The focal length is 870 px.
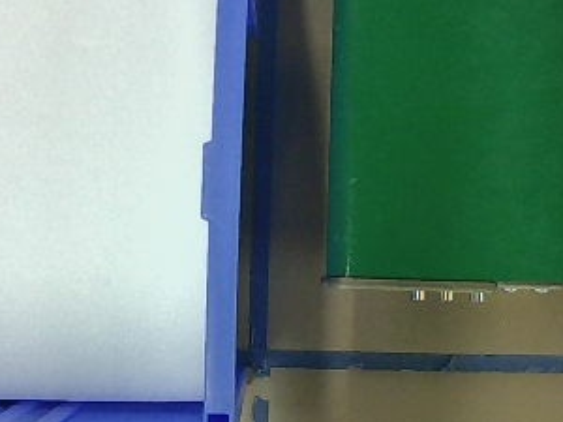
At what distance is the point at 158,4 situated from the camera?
448 mm

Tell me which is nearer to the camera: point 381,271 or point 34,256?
point 381,271

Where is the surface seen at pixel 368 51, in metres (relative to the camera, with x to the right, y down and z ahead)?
(0.041, -0.074, 0.410)

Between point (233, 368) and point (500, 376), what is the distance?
19.4 cm

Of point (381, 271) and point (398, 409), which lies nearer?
point (381, 271)

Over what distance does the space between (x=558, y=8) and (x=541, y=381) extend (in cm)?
19.9

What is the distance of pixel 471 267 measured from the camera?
0.403 m

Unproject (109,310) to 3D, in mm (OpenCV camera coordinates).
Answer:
(-86, 50, 440)

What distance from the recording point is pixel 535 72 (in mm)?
409

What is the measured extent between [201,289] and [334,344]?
0.271 ft

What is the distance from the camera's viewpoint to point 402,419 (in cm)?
46.9

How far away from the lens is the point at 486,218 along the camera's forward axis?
405 millimetres

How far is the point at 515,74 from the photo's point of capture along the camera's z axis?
0.409 meters

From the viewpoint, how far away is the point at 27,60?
44.8 cm

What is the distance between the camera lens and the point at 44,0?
0.449 metres

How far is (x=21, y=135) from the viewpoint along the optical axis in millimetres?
445

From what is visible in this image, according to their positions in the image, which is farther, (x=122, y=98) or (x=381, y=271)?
(x=122, y=98)

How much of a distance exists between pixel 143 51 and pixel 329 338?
17.8 cm

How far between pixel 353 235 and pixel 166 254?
0.325ft

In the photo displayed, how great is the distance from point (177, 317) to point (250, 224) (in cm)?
6.8

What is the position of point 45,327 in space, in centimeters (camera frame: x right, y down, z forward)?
(-11.7, 5.8, 43.9)
